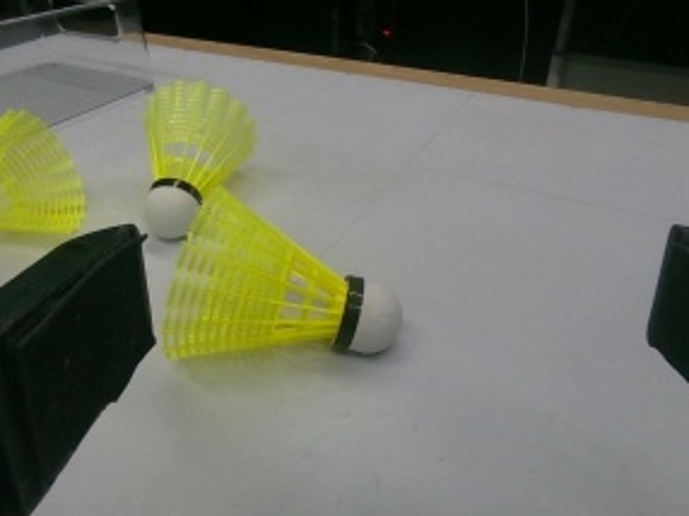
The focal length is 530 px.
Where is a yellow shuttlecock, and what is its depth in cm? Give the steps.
Position in the image: (198, 124)
Opposite edges: (150, 159), (246, 159)
Span in the image = 246 − 150 = 96 px
Real span ≈ 5.1 cm
Distance = focal length × real span / span in the image = 530 × 5.1 / 96 = 28.2 cm
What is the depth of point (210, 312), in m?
0.178
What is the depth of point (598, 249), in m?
0.258
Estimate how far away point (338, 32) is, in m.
1.730
